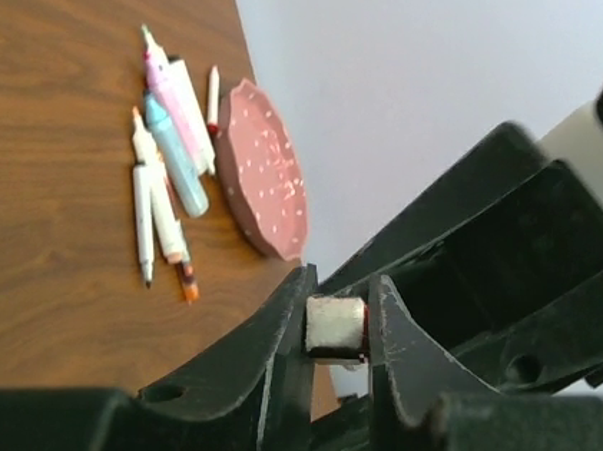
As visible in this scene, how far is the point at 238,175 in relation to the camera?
0.511m

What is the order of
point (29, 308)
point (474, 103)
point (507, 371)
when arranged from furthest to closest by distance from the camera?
point (474, 103)
point (29, 308)
point (507, 371)

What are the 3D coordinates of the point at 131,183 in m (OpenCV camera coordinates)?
(-0.114, -0.029, 0.396)

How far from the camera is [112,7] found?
42.5 cm

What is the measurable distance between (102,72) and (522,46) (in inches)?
19.44

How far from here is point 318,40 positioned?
728 millimetres

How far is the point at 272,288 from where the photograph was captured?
0.585 metres

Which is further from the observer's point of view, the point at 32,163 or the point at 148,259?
the point at 148,259

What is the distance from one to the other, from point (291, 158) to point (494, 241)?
517 mm

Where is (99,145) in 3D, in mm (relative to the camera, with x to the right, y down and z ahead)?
(-128, -52, 373)

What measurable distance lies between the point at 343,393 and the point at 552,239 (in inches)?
24.27

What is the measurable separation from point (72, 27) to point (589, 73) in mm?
559

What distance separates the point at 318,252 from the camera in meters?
0.743

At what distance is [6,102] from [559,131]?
27.3 cm

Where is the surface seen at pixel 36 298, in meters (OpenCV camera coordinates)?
(-0.129, 0.036, 0.295)

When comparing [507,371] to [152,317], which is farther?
[152,317]

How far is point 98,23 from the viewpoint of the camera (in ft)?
1.319

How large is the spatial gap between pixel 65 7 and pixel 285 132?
339 millimetres

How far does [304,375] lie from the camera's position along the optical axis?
110mm

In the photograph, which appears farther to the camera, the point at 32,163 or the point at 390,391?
the point at 32,163

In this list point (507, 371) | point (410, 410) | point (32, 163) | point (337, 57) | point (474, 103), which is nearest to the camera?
point (410, 410)

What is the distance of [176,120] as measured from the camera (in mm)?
453

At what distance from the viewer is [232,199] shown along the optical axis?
1.717ft
